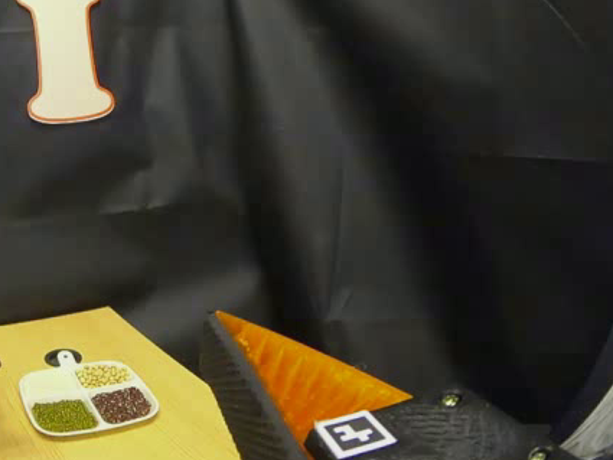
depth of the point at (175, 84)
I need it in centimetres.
approximately 82.7 cm
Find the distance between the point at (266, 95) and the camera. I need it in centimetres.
approximately 81.6 cm
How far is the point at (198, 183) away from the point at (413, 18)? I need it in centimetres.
approximately 53.2 cm
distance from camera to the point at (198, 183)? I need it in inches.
approximately 34.9 in
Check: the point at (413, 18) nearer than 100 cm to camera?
yes
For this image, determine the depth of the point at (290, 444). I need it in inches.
approximately 3.6 in
